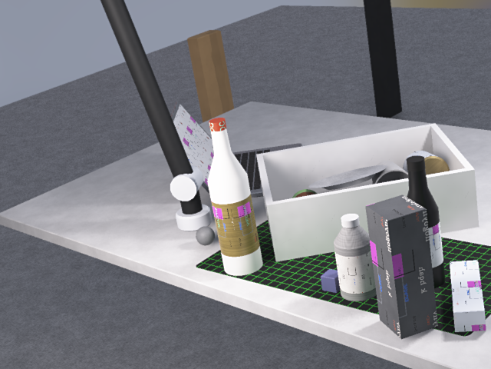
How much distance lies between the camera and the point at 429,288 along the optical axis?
1.443m

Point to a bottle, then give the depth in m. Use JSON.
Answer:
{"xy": [232, 207], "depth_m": 1.702}

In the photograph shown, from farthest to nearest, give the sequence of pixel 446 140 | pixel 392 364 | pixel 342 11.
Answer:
pixel 342 11
pixel 392 364
pixel 446 140

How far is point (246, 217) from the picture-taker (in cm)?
171.9

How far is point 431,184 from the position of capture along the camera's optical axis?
1.744 m

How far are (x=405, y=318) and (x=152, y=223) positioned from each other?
2.581ft

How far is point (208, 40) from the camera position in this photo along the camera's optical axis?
3.537 metres

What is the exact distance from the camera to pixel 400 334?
57.09 inches

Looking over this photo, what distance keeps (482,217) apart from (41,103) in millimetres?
4680

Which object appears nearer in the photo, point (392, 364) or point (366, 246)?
point (366, 246)

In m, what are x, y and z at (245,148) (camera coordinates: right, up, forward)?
(0.001, 0.095, 2.442)

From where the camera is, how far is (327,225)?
1.762 m

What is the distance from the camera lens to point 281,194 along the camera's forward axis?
2044 millimetres

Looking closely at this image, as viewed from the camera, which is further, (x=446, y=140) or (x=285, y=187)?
(x=285, y=187)

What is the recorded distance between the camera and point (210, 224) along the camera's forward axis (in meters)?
2.010

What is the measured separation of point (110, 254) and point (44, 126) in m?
3.733

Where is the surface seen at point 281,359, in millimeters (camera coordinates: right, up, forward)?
(108, -516, 2712)

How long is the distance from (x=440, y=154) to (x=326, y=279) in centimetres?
48.4
